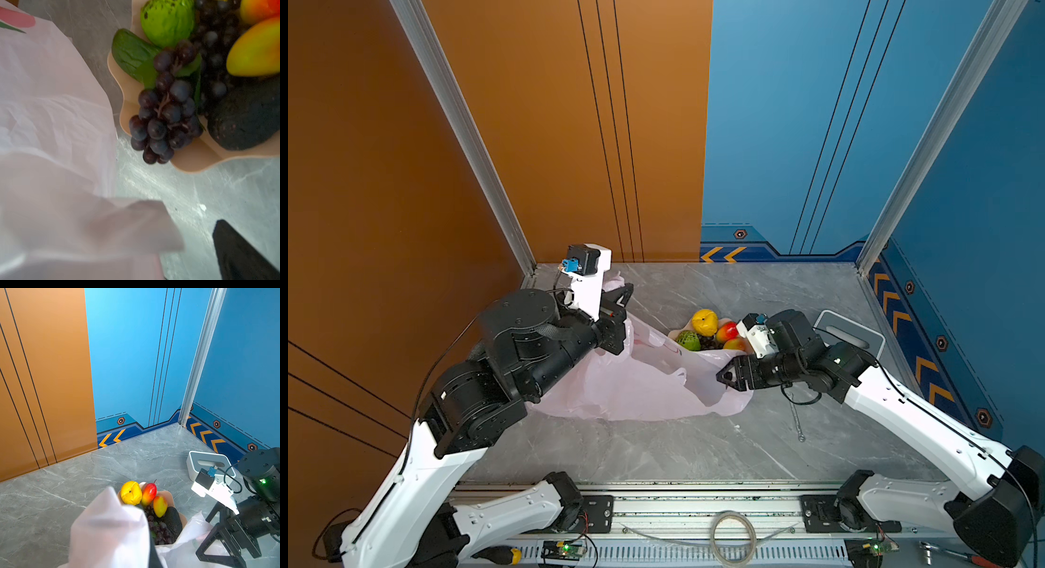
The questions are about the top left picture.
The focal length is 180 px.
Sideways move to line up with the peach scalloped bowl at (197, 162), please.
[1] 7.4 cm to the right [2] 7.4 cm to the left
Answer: 1
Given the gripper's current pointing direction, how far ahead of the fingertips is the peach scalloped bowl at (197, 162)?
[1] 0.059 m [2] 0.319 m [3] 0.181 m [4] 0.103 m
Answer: 4
